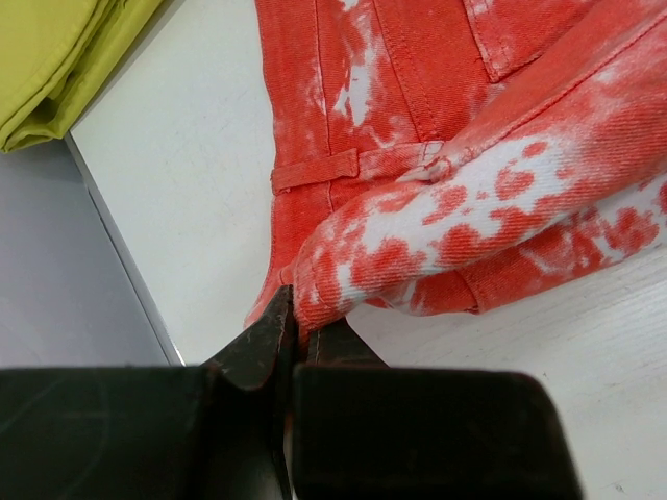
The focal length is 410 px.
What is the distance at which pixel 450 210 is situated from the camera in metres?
0.10

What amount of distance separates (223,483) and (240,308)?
236 millimetres

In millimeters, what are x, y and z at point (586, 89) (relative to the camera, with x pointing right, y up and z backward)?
(64, 40, -99)

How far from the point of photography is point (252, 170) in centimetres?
26.2

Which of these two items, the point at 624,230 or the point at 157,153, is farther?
the point at 157,153

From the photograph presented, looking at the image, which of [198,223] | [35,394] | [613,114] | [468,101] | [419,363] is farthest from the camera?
[198,223]

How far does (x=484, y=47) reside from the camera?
0.17m

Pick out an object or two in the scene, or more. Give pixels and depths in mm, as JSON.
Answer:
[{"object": "trousers", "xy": [417, 208], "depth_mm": 101}]

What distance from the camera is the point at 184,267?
0.29 metres

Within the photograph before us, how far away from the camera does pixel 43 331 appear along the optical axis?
29.3cm

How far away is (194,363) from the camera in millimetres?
298

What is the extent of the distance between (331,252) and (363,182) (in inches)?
3.43

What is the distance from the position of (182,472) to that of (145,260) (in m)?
0.30

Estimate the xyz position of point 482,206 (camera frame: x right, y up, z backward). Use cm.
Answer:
(3.7, 1.1, -9.7)

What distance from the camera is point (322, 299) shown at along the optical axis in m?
0.10

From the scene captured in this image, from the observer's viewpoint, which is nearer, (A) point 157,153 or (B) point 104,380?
(B) point 104,380

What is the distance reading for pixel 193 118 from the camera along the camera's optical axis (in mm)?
279

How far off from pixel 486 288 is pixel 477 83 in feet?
0.29
